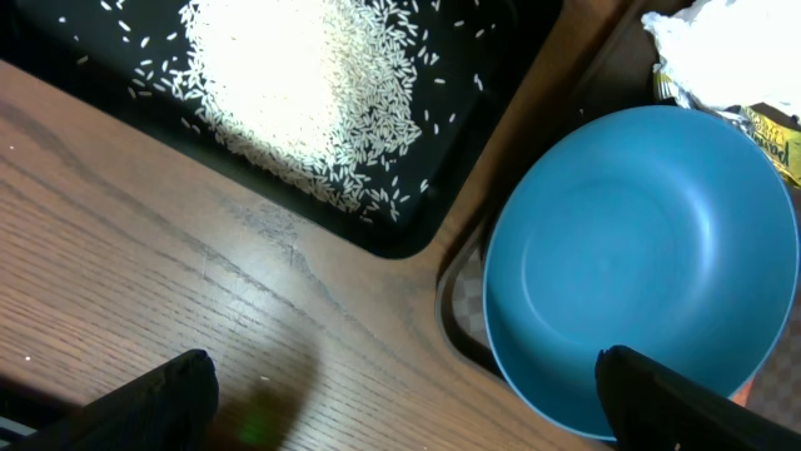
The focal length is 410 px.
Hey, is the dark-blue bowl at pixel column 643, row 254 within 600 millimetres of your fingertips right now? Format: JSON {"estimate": true}
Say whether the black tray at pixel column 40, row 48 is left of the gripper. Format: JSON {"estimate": true}
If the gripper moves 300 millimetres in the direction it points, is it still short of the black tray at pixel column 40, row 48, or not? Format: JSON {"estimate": false}
